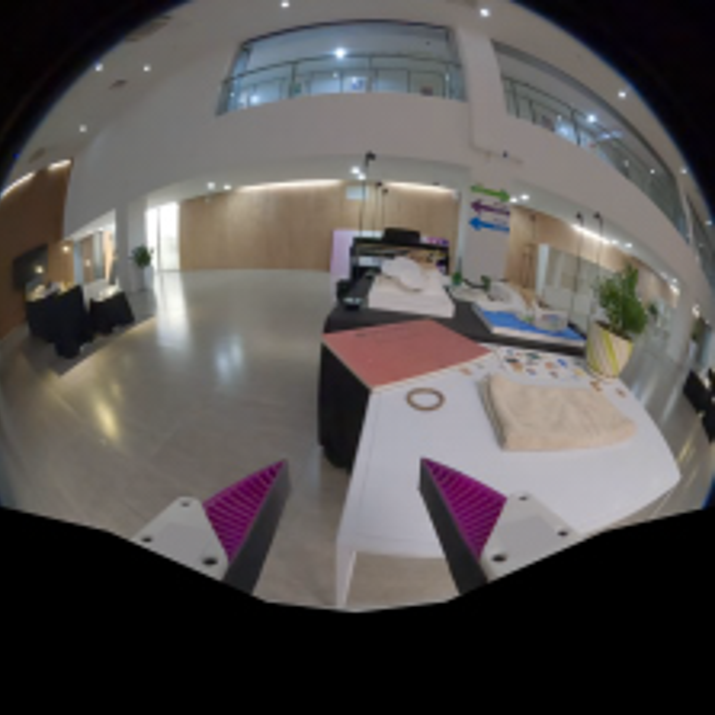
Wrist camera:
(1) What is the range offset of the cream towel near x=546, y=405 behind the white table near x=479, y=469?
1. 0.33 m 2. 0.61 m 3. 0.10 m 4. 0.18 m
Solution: 3. 0.10 m
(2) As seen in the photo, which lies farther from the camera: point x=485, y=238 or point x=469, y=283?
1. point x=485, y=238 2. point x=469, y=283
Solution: 1. point x=485, y=238
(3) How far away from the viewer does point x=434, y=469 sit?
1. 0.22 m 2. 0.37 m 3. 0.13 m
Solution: 3. 0.13 m
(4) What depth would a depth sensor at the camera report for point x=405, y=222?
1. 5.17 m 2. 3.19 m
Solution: 1. 5.17 m
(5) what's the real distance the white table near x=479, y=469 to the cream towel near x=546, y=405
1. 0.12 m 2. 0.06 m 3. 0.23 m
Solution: 3. 0.23 m
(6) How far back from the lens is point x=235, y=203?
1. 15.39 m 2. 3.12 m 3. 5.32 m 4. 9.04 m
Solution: 3. 5.32 m
